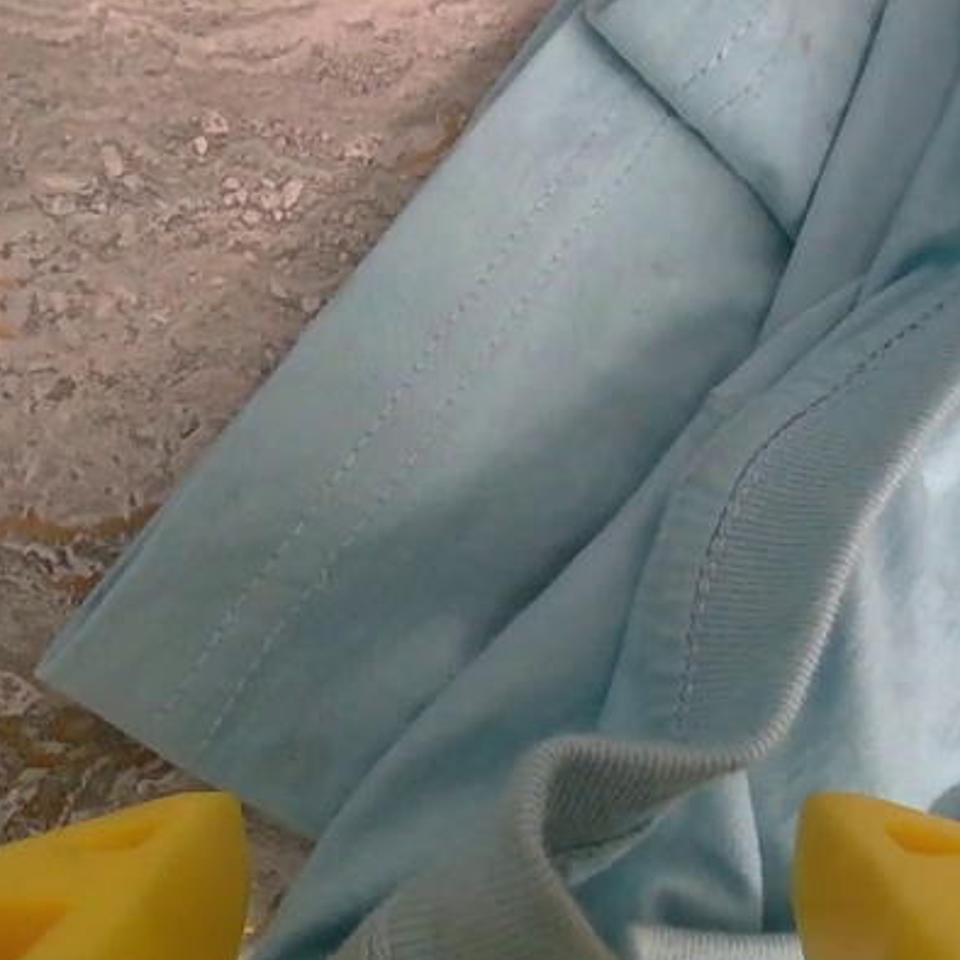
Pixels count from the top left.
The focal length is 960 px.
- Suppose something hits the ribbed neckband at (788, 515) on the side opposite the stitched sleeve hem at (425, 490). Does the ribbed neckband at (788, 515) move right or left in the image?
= left
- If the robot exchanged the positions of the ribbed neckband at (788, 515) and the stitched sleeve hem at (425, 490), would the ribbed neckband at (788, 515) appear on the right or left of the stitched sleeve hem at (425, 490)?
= left
